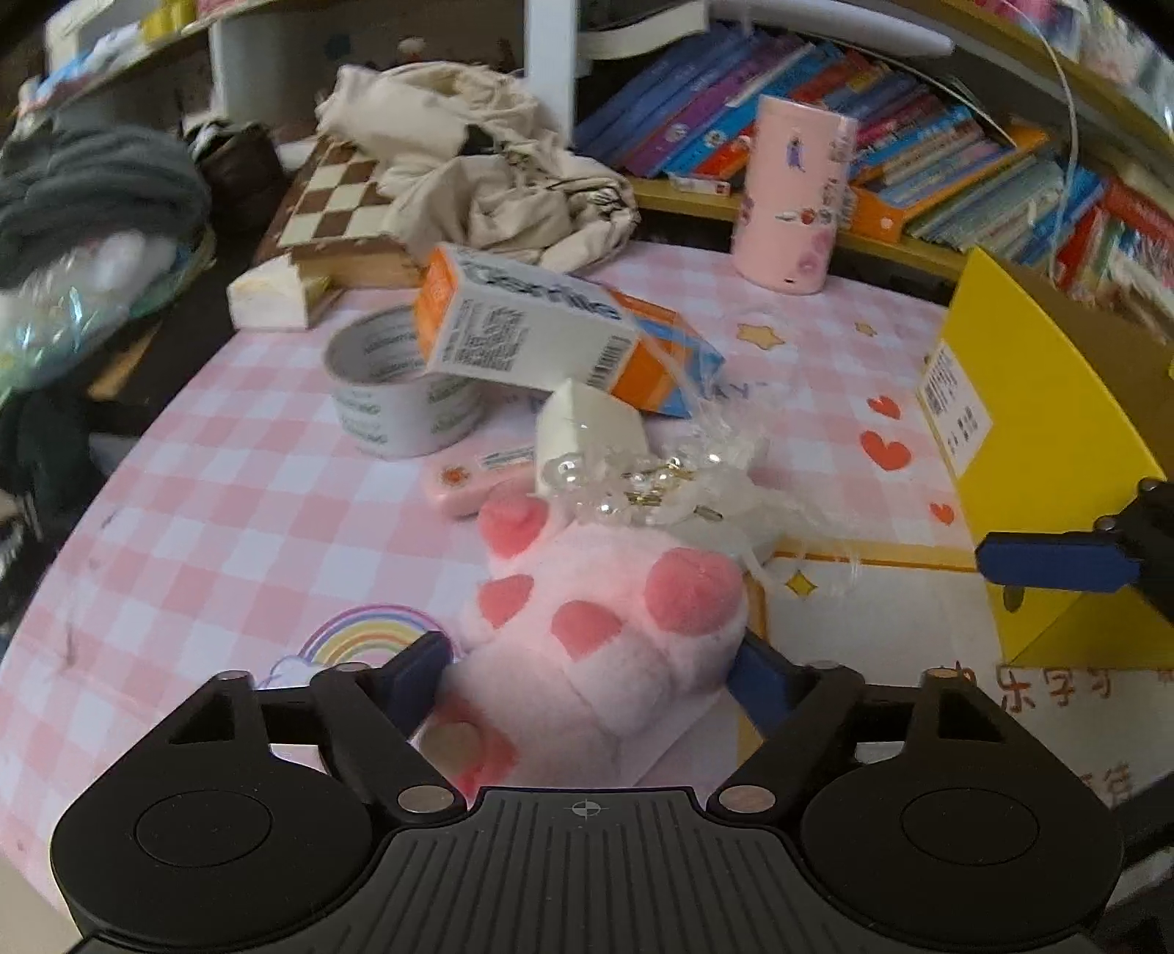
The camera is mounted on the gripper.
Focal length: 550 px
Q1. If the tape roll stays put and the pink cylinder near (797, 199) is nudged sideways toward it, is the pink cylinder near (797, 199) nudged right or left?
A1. left

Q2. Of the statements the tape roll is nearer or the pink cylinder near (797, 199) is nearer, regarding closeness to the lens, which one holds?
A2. the tape roll is nearer

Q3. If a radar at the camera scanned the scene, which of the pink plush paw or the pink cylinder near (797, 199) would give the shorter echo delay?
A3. the pink plush paw

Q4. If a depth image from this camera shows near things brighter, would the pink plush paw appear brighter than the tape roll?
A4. yes

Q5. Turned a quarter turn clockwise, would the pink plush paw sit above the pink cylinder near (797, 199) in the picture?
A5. yes

